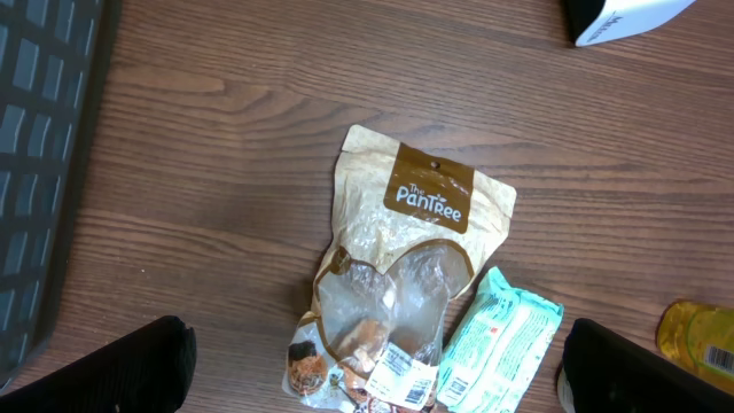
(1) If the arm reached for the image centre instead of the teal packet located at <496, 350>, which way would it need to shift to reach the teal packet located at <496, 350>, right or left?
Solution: right
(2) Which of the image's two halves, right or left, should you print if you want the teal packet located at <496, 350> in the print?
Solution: right
